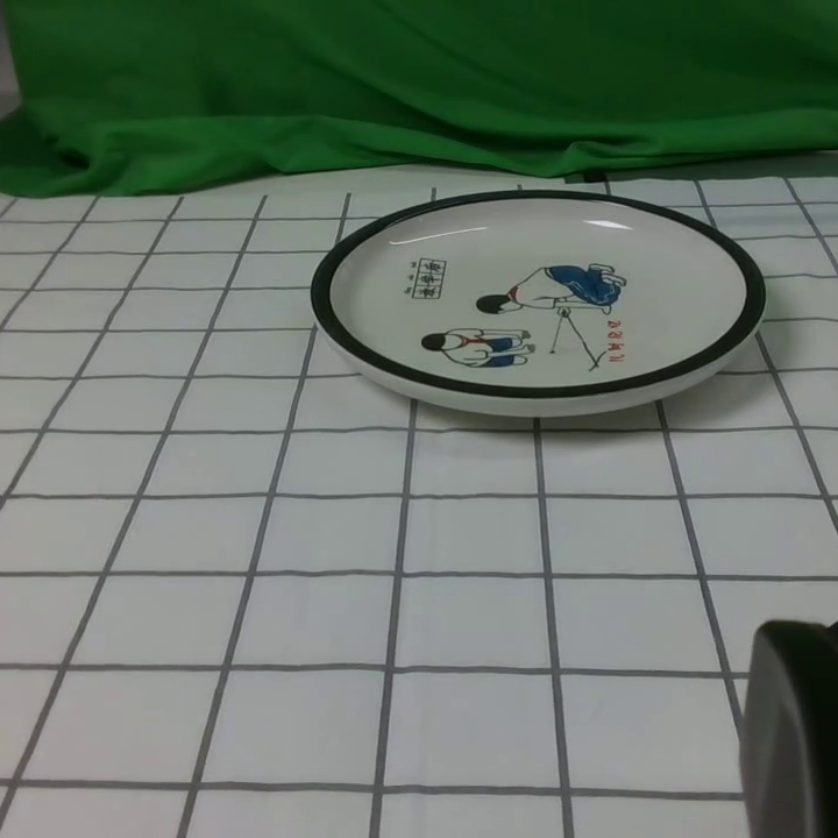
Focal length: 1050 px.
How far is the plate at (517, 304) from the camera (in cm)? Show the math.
Real size ~ 18.4 cm
Edge pixels: (312, 303), (764, 303)
Size in the image = 764 - 312 = 452 px
Depth = focal length * real size / size in the image = 1050 * 18.4 / 452 = 42.7 cm
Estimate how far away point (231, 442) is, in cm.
39.7
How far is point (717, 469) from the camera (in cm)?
37.2
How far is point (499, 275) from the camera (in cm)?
48.7
